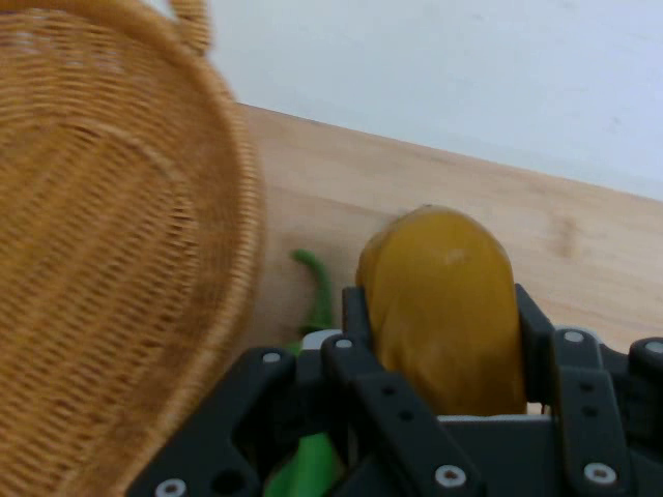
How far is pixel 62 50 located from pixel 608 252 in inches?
12.24

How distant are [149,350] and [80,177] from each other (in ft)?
0.356

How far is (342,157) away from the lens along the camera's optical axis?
1.162 ft

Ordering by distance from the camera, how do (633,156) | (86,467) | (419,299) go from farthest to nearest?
(633,156)
(86,467)
(419,299)

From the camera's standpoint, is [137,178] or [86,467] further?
[137,178]

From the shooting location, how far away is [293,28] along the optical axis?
0.385m

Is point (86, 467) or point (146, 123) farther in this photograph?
point (146, 123)

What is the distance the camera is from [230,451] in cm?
10.7

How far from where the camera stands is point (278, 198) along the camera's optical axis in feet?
1.145

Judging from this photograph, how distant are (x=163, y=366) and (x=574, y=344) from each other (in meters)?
0.228

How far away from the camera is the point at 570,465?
0.310ft

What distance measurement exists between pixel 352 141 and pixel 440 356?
21.9cm

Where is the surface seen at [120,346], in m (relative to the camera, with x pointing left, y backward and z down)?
(0.108, -0.323, 0.051)

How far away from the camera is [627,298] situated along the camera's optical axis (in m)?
0.318

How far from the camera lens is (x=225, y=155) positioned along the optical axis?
29.7 cm

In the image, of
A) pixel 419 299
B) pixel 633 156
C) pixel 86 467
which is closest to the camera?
pixel 419 299

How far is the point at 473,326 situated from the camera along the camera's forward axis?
160 mm

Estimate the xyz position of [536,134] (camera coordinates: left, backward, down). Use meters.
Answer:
(-0.114, -0.352, -0.064)

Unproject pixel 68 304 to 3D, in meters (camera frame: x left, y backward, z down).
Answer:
(0.138, -0.331, 0.030)

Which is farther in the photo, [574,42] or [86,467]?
[574,42]

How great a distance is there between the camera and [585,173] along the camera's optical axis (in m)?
0.342

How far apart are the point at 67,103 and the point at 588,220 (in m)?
0.294

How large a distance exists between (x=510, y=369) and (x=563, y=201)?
0.204m
